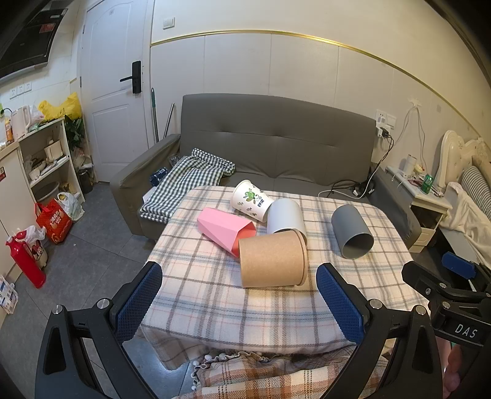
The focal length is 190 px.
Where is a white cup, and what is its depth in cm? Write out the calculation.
Pixel: (249, 200)
Edges: (234, 190), (268, 207)
Span in pixels = sqrt((268 - 234)^2 + (207 - 190)^2) = 38 px
Physical span: about 8.0 cm
Distance = focal length * physical span / span in pixels = 190 * 8.0 / 38 = 40.0 cm
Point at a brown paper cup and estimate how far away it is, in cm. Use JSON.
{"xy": [272, 259], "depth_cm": 23.5}
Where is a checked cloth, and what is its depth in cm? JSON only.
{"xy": [196, 169], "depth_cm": 91.2}
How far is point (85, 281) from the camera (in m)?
0.719
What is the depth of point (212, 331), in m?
0.212
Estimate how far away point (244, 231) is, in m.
0.305
